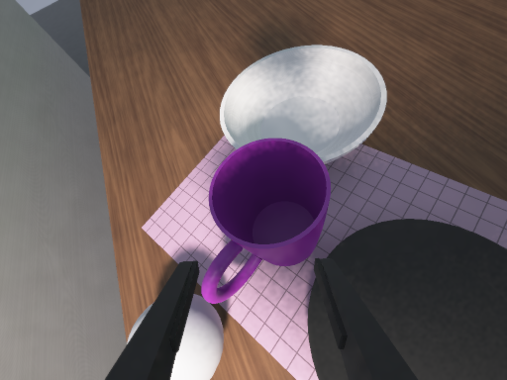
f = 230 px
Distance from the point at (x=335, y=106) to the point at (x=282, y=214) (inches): 5.6
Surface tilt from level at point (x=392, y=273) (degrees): 0
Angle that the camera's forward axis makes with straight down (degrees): 30
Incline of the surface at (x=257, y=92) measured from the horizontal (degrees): 47
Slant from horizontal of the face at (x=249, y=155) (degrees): 88
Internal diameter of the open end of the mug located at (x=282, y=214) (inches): 2.8
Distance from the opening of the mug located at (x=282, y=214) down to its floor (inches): 3.5
